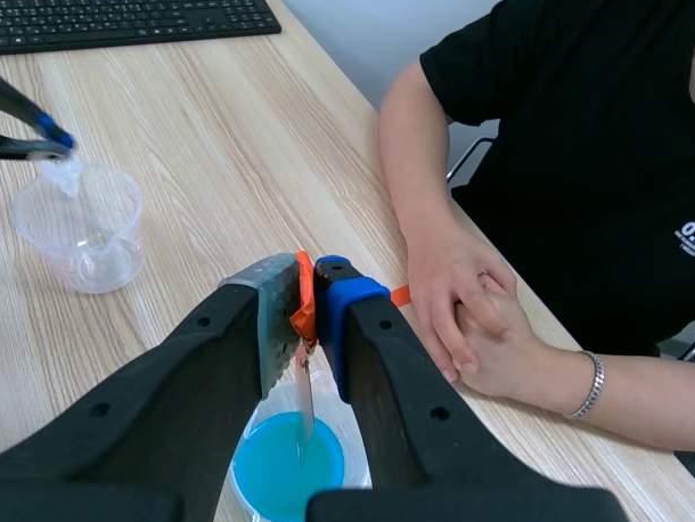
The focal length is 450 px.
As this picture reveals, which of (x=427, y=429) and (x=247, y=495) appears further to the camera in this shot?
(x=247, y=495)

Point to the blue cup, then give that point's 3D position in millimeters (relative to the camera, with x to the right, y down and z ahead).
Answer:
[287, 464], at (-46, 158, 344)

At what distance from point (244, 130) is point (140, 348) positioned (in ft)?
1.010

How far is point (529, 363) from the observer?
399 mm

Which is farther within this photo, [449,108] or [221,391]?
[449,108]

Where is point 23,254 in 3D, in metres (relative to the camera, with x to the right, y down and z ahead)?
(-0.305, -0.006, 0.417)

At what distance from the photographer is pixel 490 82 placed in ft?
1.765

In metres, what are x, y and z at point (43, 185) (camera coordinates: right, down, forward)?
(-0.253, -0.063, 0.369)

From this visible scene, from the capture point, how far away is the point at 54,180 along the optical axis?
37.7cm

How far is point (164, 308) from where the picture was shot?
416 mm

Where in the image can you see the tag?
(304, 310)

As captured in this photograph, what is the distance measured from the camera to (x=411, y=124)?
1.804ft

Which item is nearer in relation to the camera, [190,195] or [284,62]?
[190,195]

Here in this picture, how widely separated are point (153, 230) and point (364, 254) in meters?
0.223

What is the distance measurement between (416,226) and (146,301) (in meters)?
0.282

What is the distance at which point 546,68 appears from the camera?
0.488 meters

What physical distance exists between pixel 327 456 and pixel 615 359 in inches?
11.33

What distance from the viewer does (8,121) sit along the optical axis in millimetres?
504

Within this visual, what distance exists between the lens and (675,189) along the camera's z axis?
1.411 ft
